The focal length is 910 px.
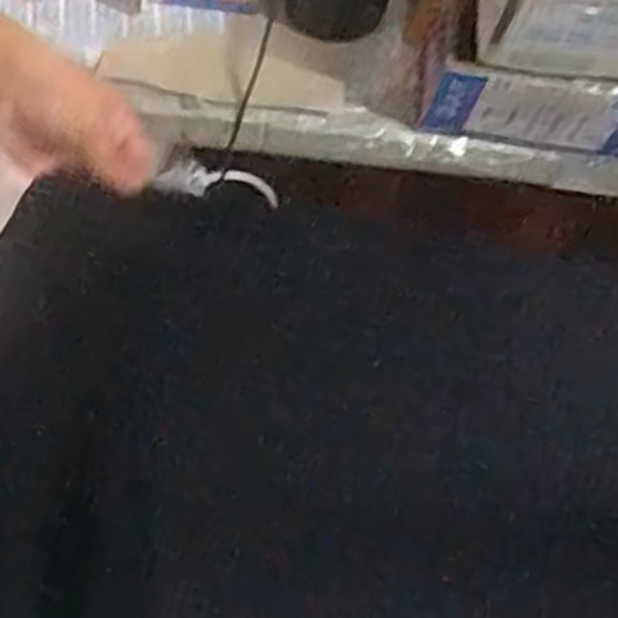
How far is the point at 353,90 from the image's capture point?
26.99 inches

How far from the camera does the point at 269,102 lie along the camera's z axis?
2.254 ft

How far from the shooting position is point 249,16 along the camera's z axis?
0.681 metres

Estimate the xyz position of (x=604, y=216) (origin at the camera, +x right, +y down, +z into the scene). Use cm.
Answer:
(22.0, -7.2, 74.1)

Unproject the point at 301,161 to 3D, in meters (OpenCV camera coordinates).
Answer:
(-0.008, -0.118, 0.731)

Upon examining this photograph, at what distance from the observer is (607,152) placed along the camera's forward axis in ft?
2.234

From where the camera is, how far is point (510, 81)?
0.616 m

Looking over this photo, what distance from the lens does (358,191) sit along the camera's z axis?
2.462 ft

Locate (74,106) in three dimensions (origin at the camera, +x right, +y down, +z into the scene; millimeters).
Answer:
(-147, -127, 552)

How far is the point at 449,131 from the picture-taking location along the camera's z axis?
67.1 cm

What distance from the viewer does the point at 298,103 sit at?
0.672 metres

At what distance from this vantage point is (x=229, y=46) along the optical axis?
68.0 centimetres
